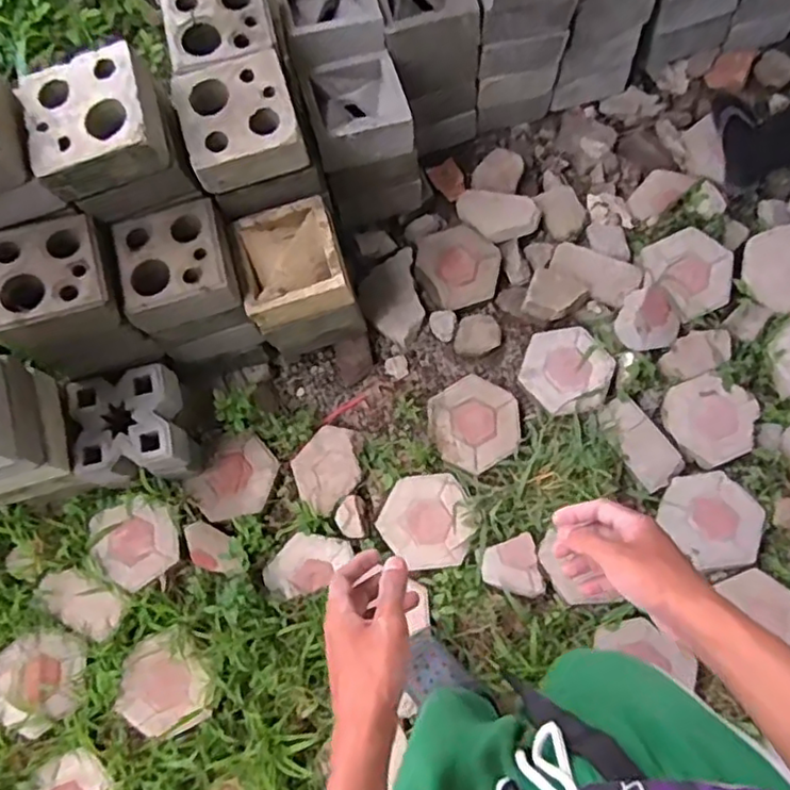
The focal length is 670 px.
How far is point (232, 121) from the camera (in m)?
1.189
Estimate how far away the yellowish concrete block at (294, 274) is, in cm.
133.6
